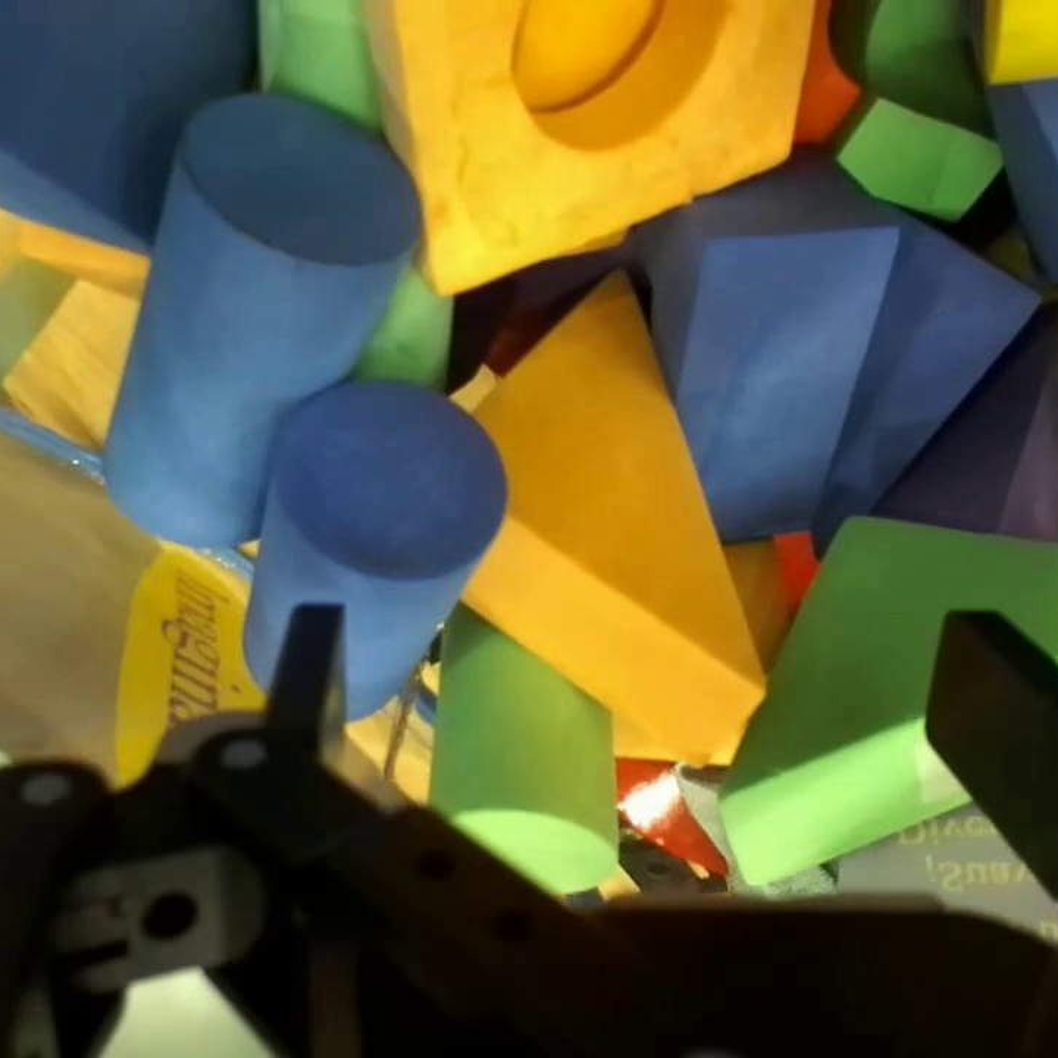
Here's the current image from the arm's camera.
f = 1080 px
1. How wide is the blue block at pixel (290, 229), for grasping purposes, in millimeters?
35 mm.
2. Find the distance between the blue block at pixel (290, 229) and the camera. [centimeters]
15.9 cm.
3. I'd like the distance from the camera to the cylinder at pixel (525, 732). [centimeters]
20.5 cm.
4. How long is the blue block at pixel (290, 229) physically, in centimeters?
7.9 cm.
